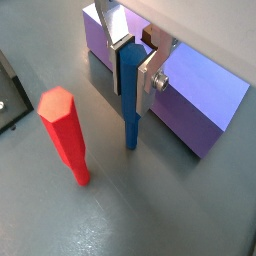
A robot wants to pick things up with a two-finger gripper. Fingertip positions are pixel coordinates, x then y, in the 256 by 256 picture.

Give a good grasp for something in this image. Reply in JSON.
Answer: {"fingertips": [[39, 153], [93, 121]]}

